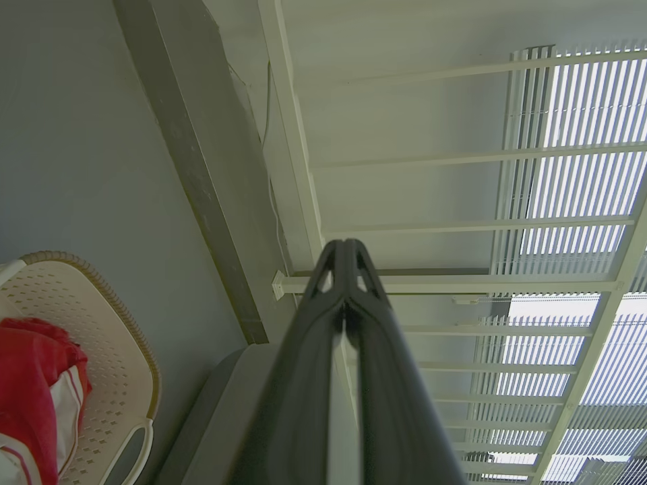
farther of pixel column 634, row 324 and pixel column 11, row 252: pixel column 634, row 324
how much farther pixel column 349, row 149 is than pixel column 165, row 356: 11.4 in
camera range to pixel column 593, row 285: 33.6 in
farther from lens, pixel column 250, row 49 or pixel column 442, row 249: pixel column 442, row 249
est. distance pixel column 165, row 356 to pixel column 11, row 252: 13.9 in
